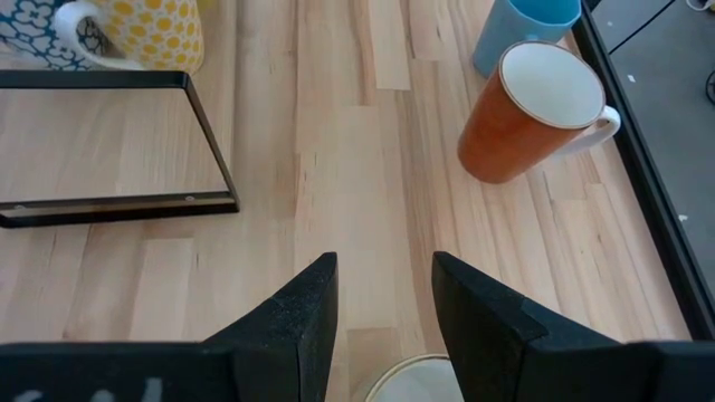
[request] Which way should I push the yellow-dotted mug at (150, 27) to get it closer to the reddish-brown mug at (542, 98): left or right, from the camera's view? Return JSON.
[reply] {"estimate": "right"}
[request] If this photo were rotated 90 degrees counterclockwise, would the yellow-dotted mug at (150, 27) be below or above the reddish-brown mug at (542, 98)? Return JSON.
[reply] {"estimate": "below"}
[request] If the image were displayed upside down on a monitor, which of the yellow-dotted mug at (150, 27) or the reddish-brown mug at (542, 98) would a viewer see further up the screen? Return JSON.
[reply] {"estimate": "the reddish-brown mug"}
